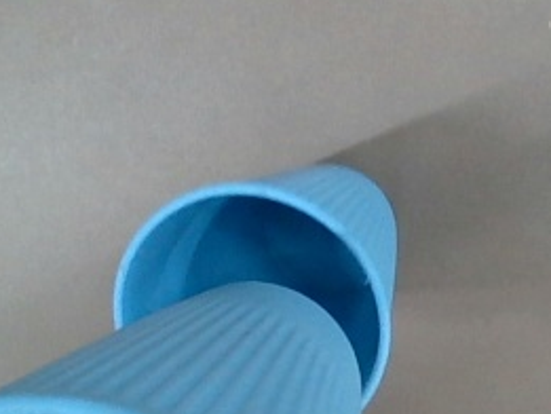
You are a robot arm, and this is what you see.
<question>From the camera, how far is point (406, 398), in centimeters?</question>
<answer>34.5 cm</answer>
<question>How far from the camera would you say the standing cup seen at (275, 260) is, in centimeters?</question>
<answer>32.6 cm</answer>
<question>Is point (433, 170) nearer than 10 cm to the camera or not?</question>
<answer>no</answer>
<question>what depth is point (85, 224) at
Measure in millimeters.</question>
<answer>366 mm</answer>
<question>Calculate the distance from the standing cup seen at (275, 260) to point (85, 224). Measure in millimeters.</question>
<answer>91 mm</answer>
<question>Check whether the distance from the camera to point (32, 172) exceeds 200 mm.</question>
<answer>yes</answer>
